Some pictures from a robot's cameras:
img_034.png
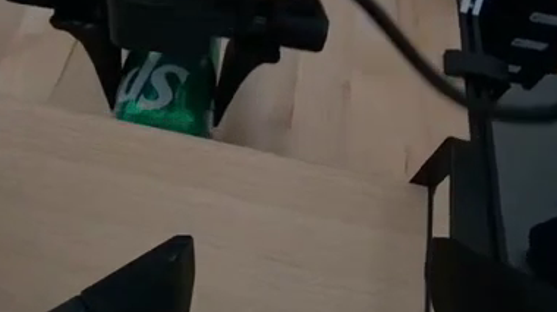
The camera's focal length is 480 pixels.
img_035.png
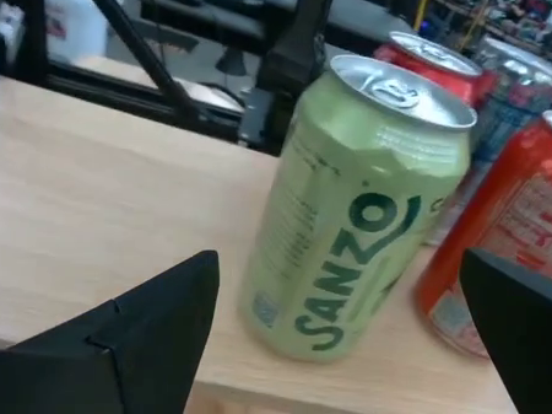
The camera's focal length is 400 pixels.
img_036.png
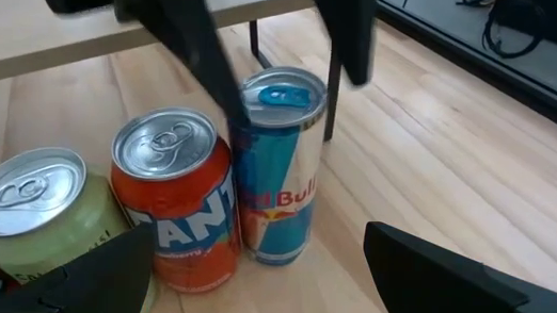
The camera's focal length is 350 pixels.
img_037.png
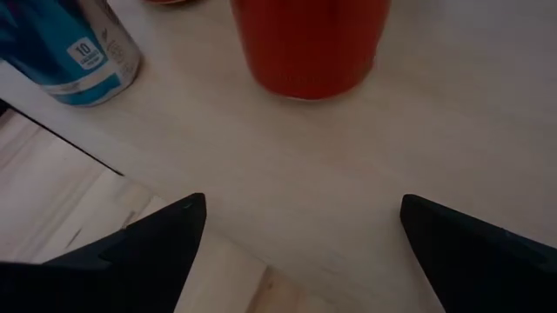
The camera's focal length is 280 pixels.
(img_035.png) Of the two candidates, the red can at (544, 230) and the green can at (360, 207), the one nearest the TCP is the green can.
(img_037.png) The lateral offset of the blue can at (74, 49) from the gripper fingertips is 10.1 centimeters left.
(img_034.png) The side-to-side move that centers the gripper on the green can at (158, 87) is 7.8 centimeters left.
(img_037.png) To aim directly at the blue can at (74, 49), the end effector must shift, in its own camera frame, up.
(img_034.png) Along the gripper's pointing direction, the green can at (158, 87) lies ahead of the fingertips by 19.0 centimeters.
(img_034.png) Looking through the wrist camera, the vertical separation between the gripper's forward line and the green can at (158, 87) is 1.0 centimeters up.
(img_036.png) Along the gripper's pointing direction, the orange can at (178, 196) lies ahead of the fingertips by 5.7 centimeters.
